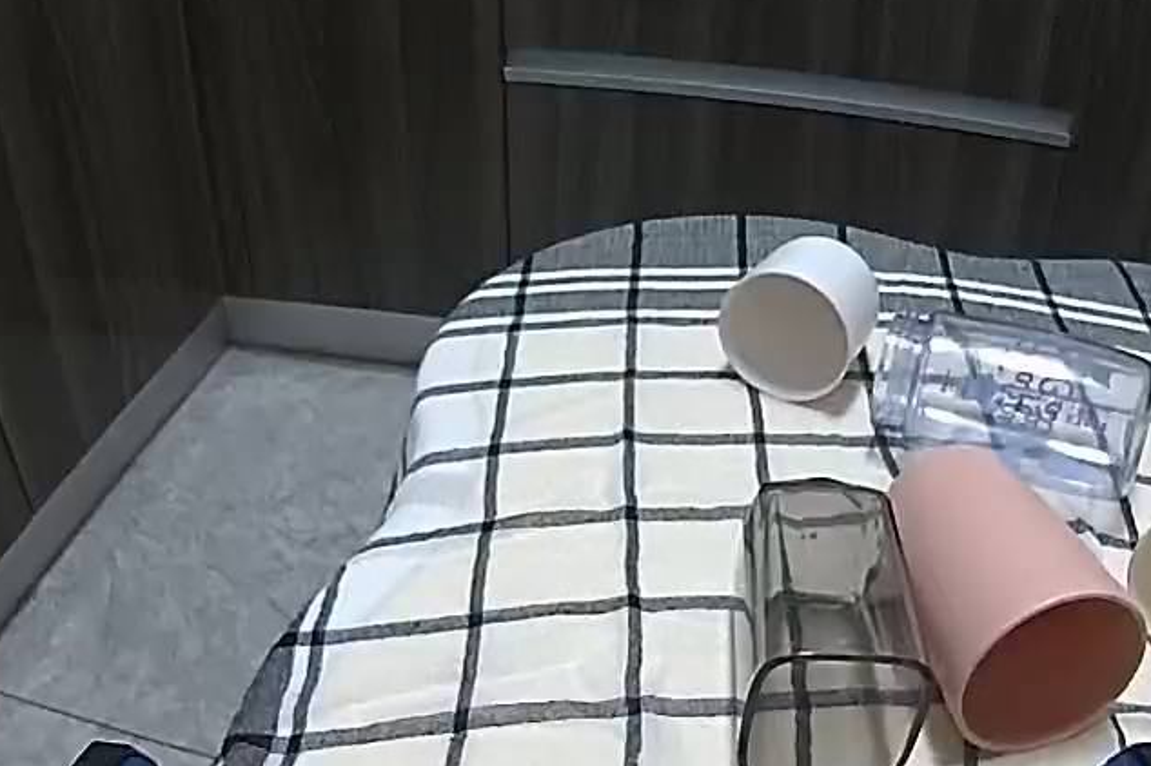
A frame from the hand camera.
Query: One person says the pink cup at (1030, 632) is left of the white cup at (799, 322) in the camera view; another says right. Which word did the correct person use: right or left?
Result: Right.
Query: Would shifting the pink cup at (1030, 632) to the left, in the camera's view, reduce its clearance from the white cup at (799, 322)?
Result: Yes.
